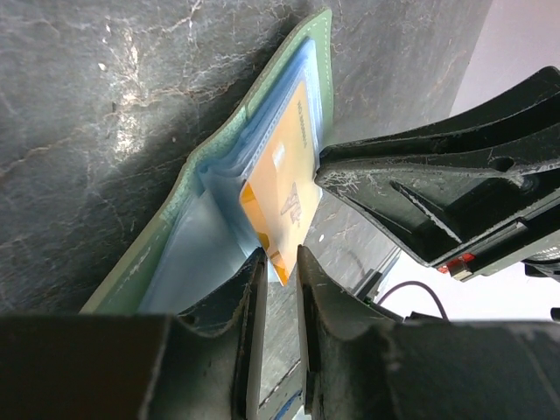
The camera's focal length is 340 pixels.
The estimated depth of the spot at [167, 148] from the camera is 10.2 centimeters.
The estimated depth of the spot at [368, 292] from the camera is 51.3 centimeters.
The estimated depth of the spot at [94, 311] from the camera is 9.5 centimeters.
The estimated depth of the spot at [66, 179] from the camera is 8.0 centimeters.
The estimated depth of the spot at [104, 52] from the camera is 7.6 centimeters.
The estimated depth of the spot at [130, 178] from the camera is 9.5 centimeters.
